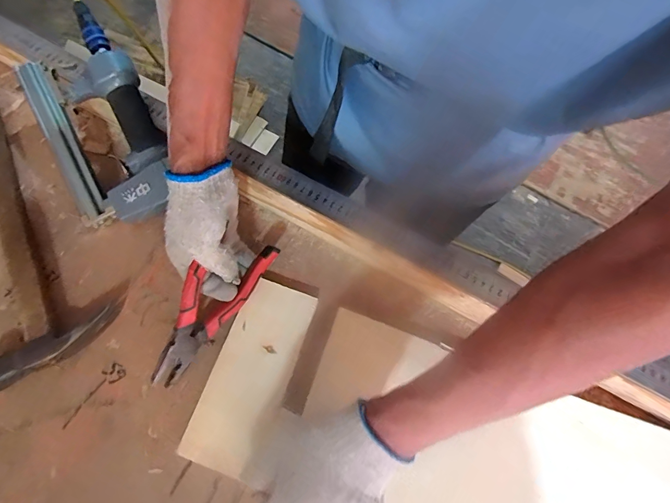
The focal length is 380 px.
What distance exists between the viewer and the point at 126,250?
458 millimetres

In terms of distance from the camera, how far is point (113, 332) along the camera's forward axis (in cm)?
42.5

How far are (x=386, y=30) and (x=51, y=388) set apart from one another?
48.0cm

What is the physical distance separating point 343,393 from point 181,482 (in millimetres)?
190

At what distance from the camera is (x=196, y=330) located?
0.418 meters

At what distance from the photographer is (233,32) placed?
0.353m

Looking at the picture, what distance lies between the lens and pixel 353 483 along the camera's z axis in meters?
0.309

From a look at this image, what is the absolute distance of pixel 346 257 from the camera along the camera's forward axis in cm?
47.8

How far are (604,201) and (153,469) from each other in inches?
65.03

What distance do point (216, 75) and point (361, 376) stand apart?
1.113 feet

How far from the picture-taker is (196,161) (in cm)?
35.6

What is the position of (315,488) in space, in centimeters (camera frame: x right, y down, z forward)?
(-1.7, 18.9, 30.6)

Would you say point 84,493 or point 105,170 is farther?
point 105,170

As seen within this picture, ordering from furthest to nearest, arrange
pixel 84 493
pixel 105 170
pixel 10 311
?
pixel 105 170, pixel 10 311, pixel 84 493

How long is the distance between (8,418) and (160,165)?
0.317 meters

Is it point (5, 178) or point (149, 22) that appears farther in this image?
point (149, 22)

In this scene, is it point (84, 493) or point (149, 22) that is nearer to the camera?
point (84, 493)

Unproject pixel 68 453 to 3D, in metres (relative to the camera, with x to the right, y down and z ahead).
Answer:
(-0.279, 0.211, 0.378)

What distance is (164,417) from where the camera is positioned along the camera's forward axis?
1.310 ft

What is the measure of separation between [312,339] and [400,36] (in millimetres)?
306

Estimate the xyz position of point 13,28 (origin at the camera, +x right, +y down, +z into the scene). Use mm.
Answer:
(-446, -308, 497)

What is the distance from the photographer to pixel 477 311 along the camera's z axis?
0.454 m

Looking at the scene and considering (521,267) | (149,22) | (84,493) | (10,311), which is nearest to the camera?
(84,493)
